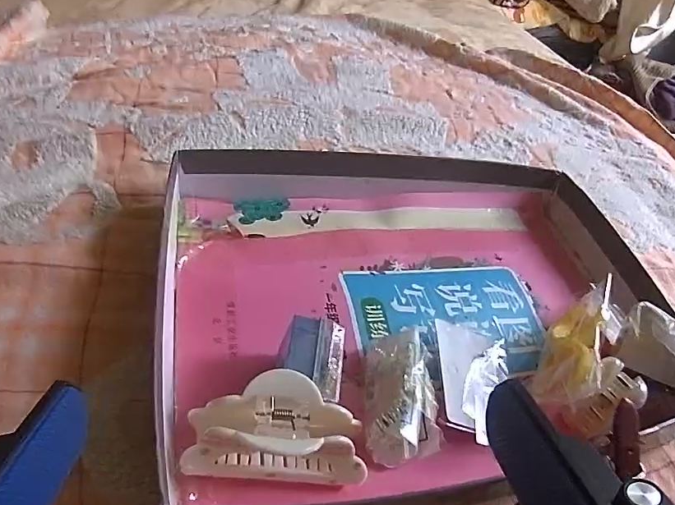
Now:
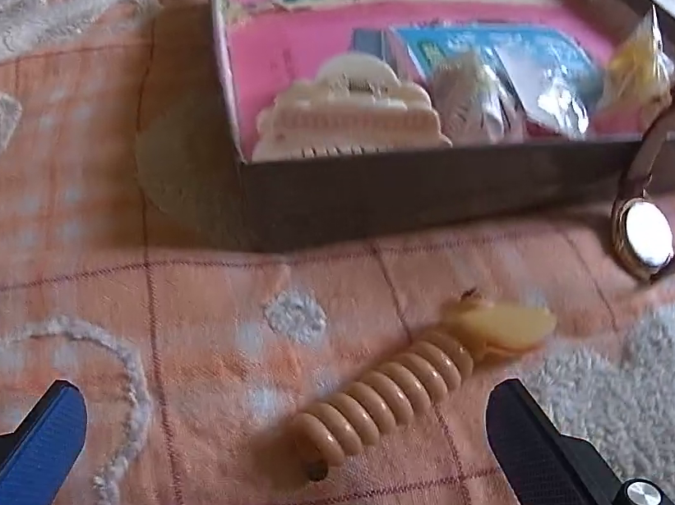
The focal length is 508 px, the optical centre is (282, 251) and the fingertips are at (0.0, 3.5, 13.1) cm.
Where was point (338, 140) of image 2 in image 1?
[258, 458]
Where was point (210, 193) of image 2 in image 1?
[140, 478]
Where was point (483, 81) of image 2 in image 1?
[409, 391]
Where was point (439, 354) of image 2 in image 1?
out of view
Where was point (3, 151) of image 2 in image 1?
out of view
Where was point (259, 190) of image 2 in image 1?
out of view
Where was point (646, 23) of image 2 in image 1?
[597, 295]
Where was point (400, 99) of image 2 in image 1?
[320, 428]
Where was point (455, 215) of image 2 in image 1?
out of view
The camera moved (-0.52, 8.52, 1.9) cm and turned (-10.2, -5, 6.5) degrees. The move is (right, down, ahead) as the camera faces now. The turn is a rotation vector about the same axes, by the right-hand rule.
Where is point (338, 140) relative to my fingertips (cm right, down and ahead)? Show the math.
Match in image 1: (258, 458)
Lens distortion: too large to triangulate
Estimated depth ≈ 16.9 cm
Right of the camera = (x - centre x) · depth / focal length = (338 - 282) · 16.9 / 508 = 1.9 cm
Down from the camera = (y - centre y) · depth / focal length = (140 - 251) · 16.9 / 508 = -3.7 cm
Offset = (right, down, depth) - fingertips = (1.9, -3.7, 16.9) - (0.0, 3.5, 13.1) = (1.9, -7.2, 3.8) cm
Between the fingers? no
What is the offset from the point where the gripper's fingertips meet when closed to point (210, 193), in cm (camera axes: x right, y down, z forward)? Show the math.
Match in image 1: (140, 478)
Lens distortion: too large to triangulate
Estimated depth ≈ 18.8 cm
Right of the camera = (x - centre x) · depth / focal length = (210 - 282) · 18.8 / 508 = -2.7 cm
Down from the camera = (y - centre y) · depth / focal length = (193 - 251) · 18.8 / 508 = -2.1 cm
Offset = (right, down, depth) - fingertips = (-2.7, -2.1, 18.8) - (0.0, 3.5, 13.1) = (-2.7, -5.6, 5.7) cm
Between the fingers? no
